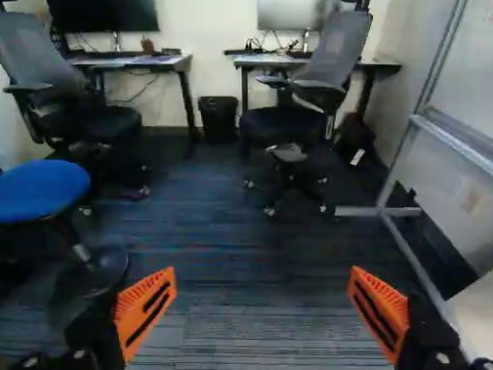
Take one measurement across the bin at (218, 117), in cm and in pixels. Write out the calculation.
Real span ≈ 43.7 cm
Edge pixels: (218, 96), (218, 143)
Apparent span = 143 - 96 = 47 px
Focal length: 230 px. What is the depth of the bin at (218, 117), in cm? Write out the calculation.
Distance from the camera = focal length · real span / apparent span = 230 · 43.7 / 47 = 213.9 cm
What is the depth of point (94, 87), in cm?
153.6
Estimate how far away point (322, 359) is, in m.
0.890
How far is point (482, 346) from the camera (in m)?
0.856
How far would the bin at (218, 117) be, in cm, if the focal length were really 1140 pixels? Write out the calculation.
Distance from the camera = focal length · real span / apparent span = 1140 · 43.7 / 47 = 1060.0 cm
